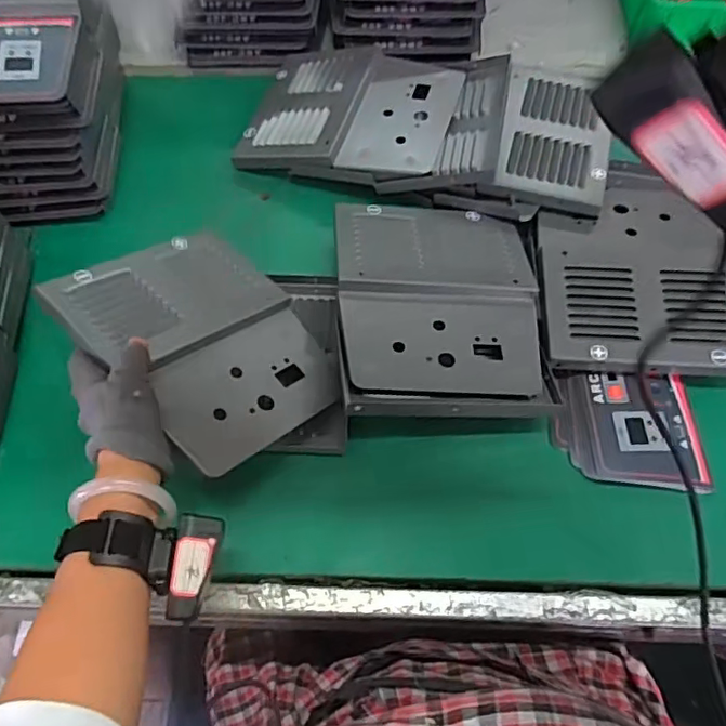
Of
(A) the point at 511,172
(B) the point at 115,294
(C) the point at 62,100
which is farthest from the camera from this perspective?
(A) the point at 511,172

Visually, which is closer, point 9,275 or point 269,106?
point 9,275

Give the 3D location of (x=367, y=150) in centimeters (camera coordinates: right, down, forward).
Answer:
(0.3, -21.6, 65.6)

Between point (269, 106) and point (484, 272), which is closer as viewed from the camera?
point (484, 272)

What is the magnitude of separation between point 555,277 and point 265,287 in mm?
264

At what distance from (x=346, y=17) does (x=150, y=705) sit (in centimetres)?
86.3

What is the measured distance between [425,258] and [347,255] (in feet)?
0.240

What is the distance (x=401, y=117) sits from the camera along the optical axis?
68.0cm

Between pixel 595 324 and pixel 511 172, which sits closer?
pixel 595 324

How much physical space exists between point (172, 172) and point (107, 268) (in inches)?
7.84

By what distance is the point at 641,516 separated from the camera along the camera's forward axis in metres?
0.500

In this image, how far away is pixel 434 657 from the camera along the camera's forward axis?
43.9 centimetres

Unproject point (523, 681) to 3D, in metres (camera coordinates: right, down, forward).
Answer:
(0.109, 0.218, 0.414)

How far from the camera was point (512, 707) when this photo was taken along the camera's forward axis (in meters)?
0.276

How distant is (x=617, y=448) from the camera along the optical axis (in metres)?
0.531

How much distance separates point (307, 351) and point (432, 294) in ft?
0.397

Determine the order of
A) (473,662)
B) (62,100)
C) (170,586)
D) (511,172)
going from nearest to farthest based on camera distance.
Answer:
(170,586)
(473,662)
(62,100)
(511,172)

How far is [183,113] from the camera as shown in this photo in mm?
717

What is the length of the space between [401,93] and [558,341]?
33.6 cm

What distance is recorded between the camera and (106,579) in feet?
1.177

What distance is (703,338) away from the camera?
0.560m

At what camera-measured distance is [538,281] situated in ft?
1.905

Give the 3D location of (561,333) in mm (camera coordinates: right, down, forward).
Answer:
(172, -24, 553)
